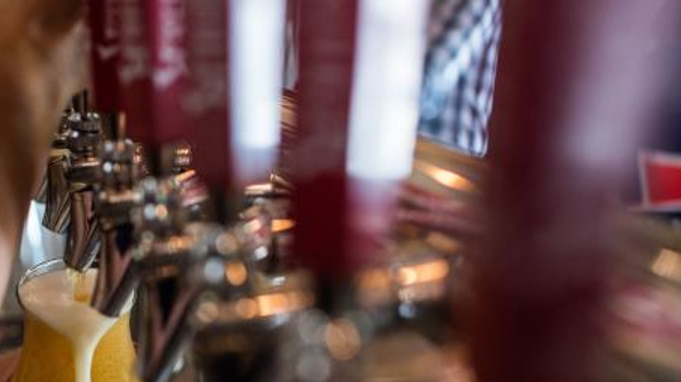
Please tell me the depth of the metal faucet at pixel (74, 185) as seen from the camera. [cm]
70.0 cm
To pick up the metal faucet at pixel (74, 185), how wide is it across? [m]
0.030 m
